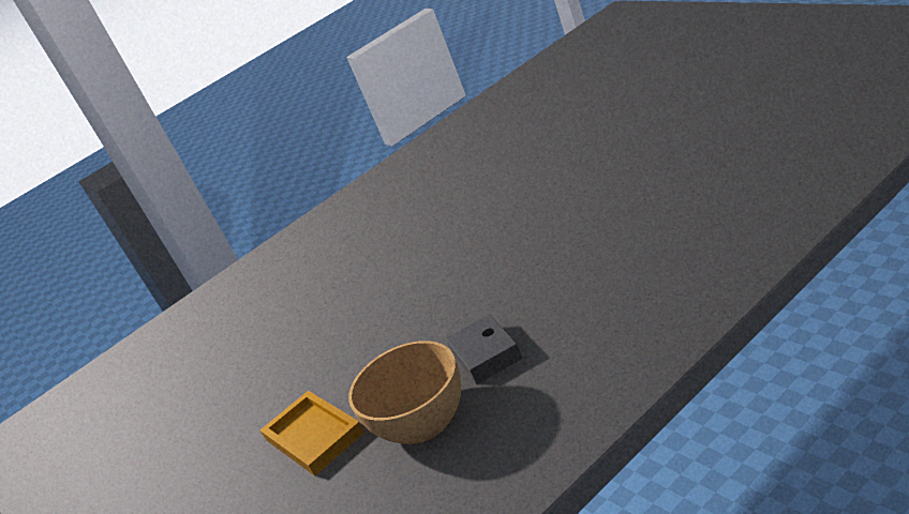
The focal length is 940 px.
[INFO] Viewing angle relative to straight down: 60°
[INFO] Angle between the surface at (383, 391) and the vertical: 24°
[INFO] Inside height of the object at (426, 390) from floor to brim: 4.9 centimeters
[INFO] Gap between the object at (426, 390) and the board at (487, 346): 1.7 centimeters
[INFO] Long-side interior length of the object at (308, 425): 8.1 centimeters
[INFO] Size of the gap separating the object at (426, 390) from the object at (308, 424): 1.7 centimeters
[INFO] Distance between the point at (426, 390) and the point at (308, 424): 12.5 centimeters
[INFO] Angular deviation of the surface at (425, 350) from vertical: 4°
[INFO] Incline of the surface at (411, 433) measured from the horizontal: 72°
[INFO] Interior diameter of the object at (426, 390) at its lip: 9.8 centimeters
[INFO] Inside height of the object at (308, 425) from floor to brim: 0.8 centimeters
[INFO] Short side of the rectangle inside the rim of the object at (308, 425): 4.9 centimeters
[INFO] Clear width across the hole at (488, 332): 1.3 centimeters
